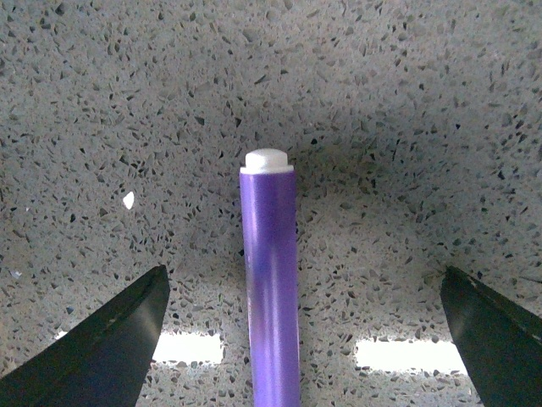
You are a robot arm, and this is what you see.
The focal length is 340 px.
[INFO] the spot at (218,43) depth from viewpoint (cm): 10
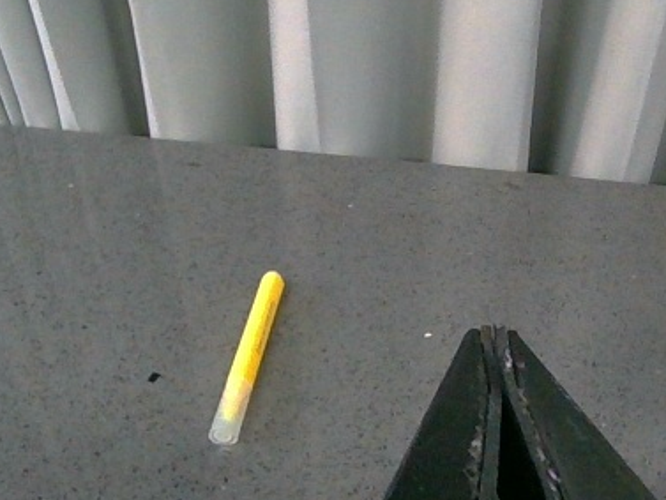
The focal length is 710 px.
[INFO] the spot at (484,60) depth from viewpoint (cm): 56
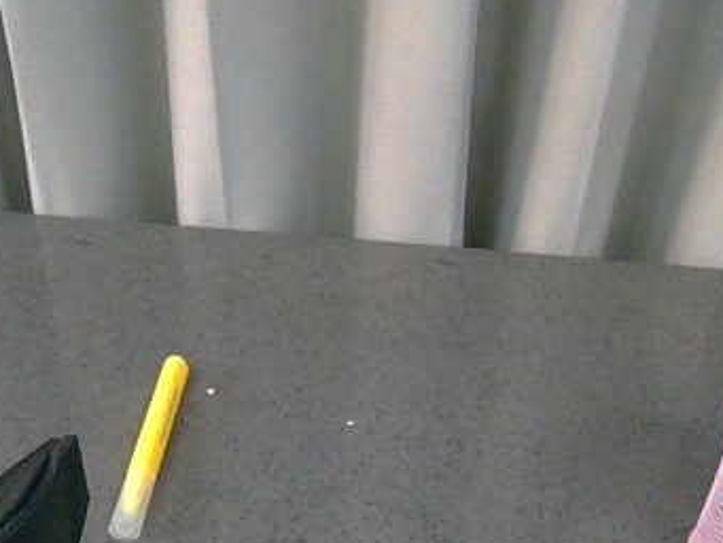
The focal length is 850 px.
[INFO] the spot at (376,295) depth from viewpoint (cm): 61
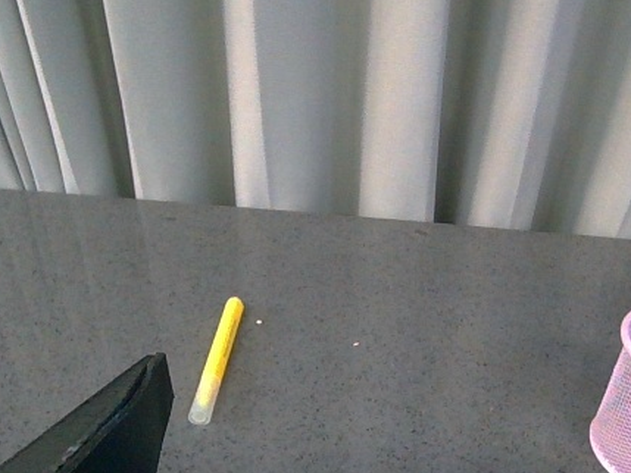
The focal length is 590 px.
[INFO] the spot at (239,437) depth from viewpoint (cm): 40
